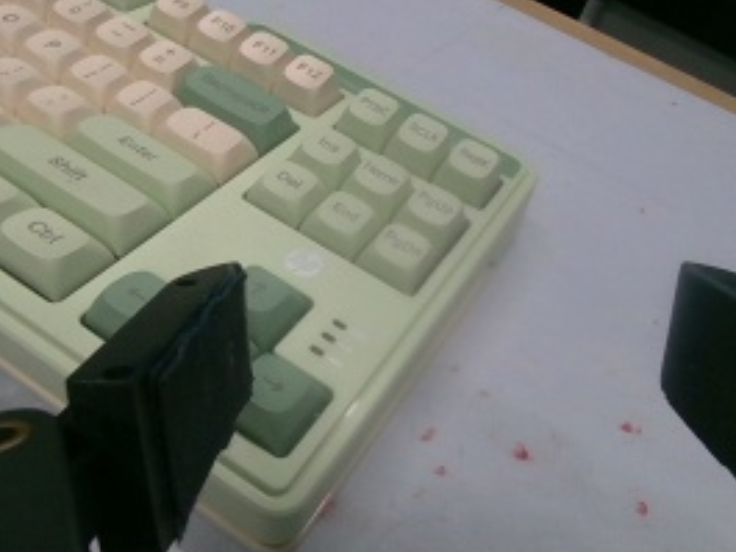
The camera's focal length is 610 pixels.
### How far is the surface at column 123, row 384 from me, looking through this camera? Write numbers in words.
Seven centimetres

### What's the length of the vector from the surface at column 129, row 489 to the surface at column 442, row 65? Write numbers in words.
Thirty centimetres

### Between the surface at column 615, row 439 and the surface at column 442, row 65, which is nearer the lens?
The surface at column 615, row 439

